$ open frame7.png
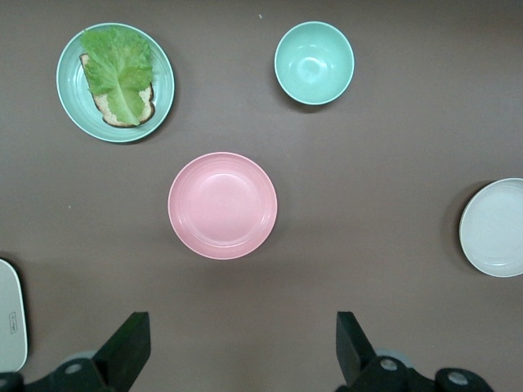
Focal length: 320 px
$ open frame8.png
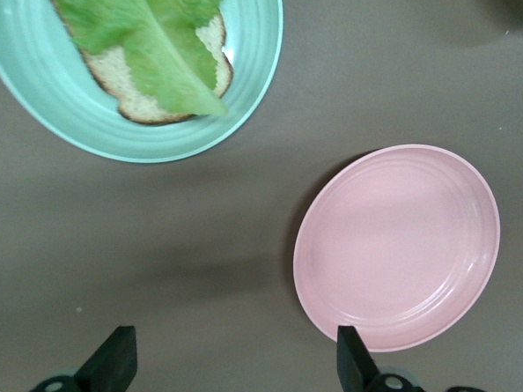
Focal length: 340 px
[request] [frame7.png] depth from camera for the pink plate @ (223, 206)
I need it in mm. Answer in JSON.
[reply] {"estimate_mm": 599}
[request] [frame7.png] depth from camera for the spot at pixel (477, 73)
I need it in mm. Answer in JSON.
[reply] {"estimate_mm": 593}
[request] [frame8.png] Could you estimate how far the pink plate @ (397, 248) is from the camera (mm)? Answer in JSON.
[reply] {"estimate_mm": 325}
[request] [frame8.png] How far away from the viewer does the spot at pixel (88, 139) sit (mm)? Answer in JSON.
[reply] {"estimate_mm": 249}
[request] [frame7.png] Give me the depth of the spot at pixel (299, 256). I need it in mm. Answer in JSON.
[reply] {"estimate_mm": 619}
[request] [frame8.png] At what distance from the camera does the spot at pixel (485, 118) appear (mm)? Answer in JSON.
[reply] {"estimate_mm": 314}
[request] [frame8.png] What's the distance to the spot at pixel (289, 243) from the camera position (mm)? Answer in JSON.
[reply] {"estimate_mm": 311}
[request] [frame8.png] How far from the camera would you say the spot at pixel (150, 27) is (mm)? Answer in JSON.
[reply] {"estimate_mm": 220}
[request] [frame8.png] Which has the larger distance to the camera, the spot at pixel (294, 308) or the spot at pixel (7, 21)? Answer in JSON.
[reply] {"estimate": "spot at pixel (294, 308)"}
